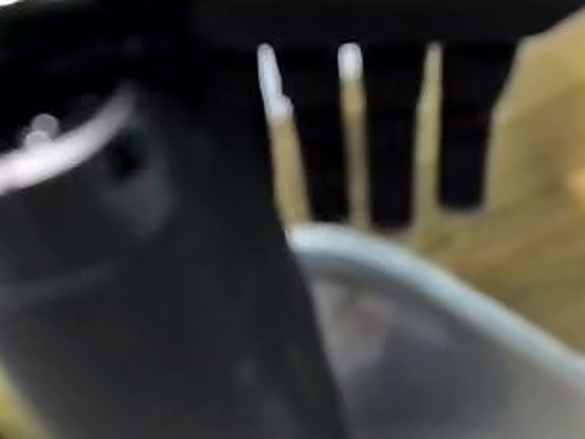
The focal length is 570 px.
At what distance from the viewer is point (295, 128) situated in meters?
0.128

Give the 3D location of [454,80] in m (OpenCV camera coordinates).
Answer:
(0.033, -0.028, 0.111)

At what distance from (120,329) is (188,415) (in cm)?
1.8

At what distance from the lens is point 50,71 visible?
2.52 inches

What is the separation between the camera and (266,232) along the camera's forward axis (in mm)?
80

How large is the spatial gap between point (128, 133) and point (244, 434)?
4.8 centimetres

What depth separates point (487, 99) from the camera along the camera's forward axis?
113 millimetres

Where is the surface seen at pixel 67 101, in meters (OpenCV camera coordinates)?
(-0.024, -0.013, 0.067)

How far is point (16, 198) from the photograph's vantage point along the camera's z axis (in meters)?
0.059

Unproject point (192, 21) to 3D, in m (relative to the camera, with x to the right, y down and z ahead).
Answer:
(-0.011, -0.022, 0.064)

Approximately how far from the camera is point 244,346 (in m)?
0.079

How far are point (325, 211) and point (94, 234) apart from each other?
89 millimetres

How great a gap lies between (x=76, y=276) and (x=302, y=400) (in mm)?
43

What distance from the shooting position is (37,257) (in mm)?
62

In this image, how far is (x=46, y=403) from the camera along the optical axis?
0.256 ft

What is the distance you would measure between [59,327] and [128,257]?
0.011 m

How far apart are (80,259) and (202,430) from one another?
0.033 meters

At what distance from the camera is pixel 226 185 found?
0.072m
